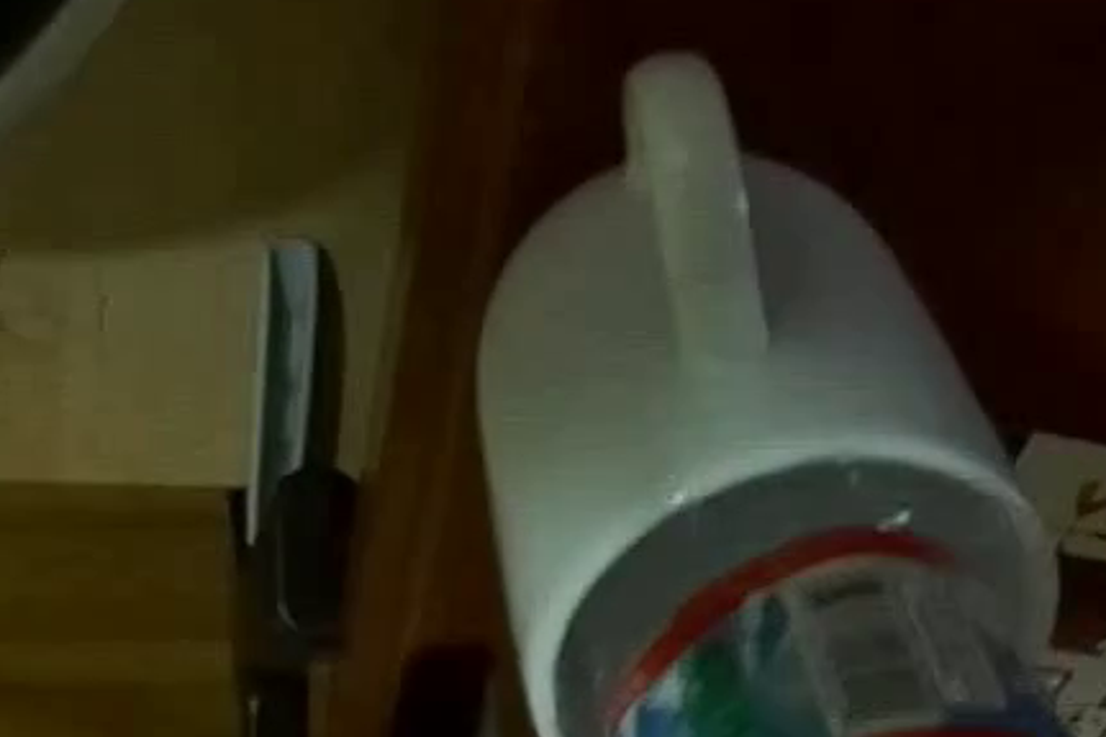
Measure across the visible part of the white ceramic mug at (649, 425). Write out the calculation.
Real span: about 7.4 cm
Opposite edges: (489, 484), (930, 323)
Apparent span = sqrt((930 - 489)^2 + (484 - 323)^2) = 469 px
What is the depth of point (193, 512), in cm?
175.1
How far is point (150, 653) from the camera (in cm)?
185.8
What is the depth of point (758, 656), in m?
0.246
